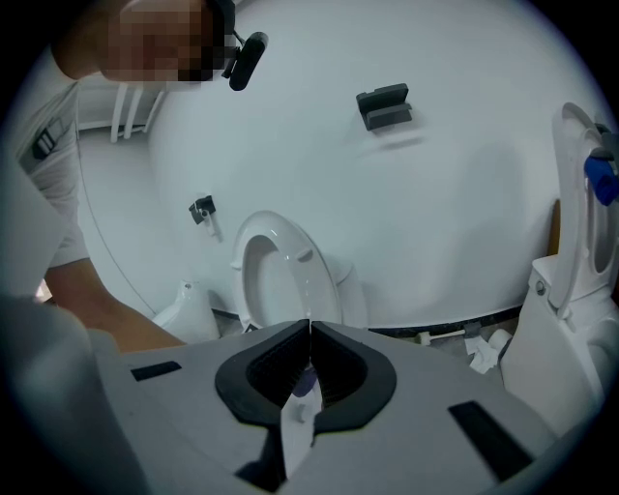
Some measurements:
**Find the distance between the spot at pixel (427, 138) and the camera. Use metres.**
0.343 metres

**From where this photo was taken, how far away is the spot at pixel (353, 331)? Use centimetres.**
8.9 centimetres

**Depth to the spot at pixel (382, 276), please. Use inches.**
23.5 inches

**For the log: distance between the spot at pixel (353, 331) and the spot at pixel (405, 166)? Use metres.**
0.558 metres

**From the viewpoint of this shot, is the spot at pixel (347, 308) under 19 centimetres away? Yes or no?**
no

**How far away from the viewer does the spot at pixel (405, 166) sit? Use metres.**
0.413 metres

